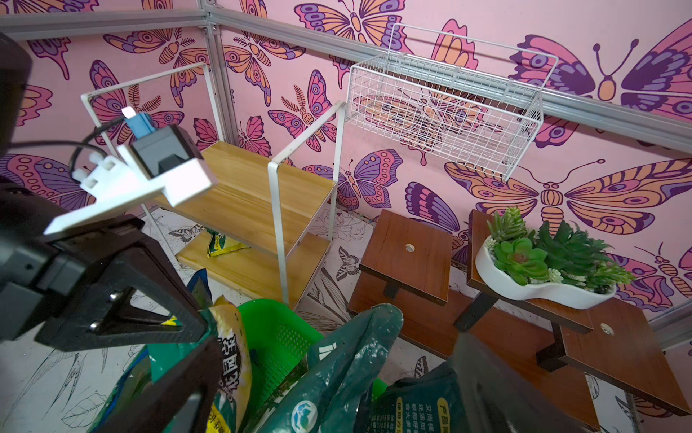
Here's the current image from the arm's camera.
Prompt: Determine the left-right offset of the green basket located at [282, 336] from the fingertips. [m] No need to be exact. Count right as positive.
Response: -0.11

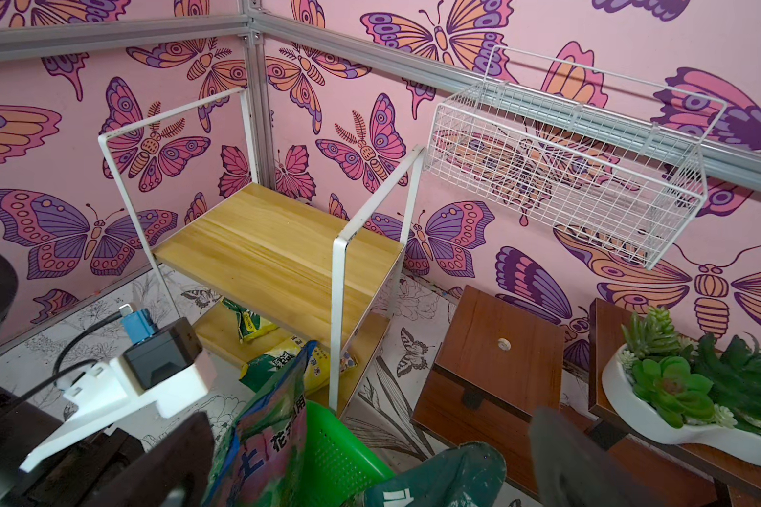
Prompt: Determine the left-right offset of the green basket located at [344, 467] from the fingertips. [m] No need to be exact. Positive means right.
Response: -0.04

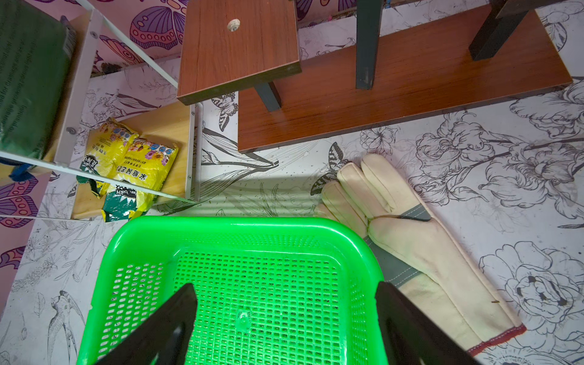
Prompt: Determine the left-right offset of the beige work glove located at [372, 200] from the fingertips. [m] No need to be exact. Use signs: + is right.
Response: +0.12

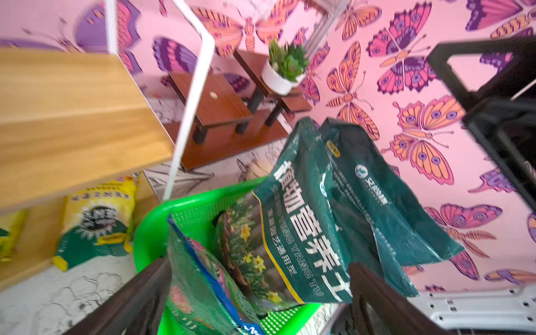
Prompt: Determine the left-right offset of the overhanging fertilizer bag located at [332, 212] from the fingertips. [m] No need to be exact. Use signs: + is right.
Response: +0.10

